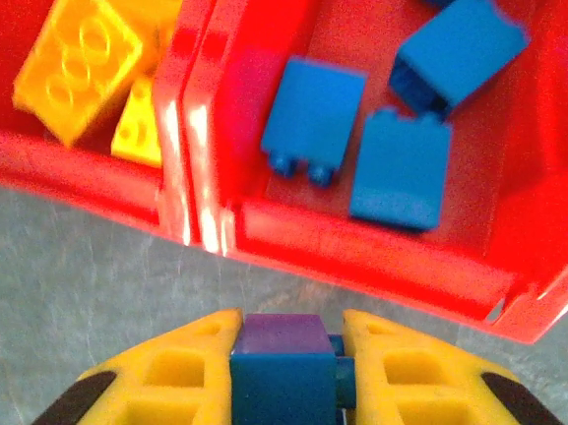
camera depth of the blue block at column 317, row 100: 146 millimeters
camera depth of the small blue plastic brick at column 403, row 156: 139 millimeters
width across the small blue plastic brick at column 403, row 156: 31 millimeters
straight-line distance the blue block at column 317, row 100 to the small blue plastic brick at column 403, row 156: 38 millimeters
